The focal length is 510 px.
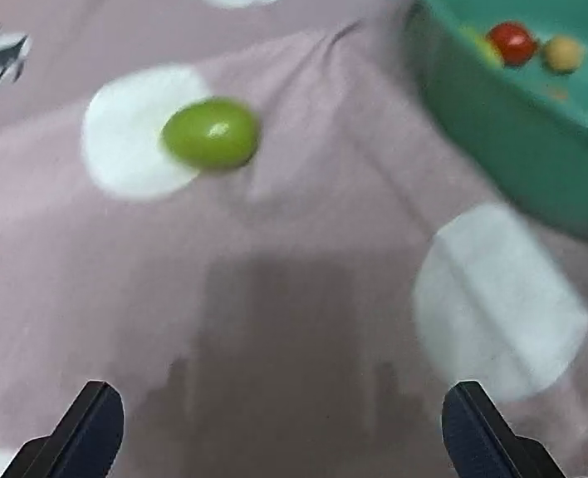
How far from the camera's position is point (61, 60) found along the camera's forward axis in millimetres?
293

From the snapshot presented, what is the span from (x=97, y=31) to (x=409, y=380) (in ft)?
0.974

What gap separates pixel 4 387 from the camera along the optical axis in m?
0.172

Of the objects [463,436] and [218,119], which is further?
[218,119]

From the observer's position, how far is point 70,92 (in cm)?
27.1

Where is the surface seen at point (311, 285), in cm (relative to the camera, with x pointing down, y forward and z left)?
(1.8, 19.9, -0.7)

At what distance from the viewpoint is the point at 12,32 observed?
12.71 inches

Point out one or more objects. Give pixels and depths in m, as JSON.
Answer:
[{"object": "bowl", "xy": [579, 174], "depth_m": 0.171}]

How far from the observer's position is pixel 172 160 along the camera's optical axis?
23.9cm

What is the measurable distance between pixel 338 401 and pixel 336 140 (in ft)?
0.389

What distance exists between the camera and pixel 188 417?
0.555ft

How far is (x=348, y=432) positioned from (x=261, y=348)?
4.5cm

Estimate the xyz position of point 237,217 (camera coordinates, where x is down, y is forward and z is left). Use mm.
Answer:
(-9, 222, 25)

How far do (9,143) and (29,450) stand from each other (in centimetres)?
18.3

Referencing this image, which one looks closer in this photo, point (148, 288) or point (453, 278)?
point (453, 278)

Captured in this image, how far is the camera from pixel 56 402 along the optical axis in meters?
0.171

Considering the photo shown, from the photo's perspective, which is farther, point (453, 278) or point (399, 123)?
point (399, 123)

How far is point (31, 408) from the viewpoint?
16.8cm
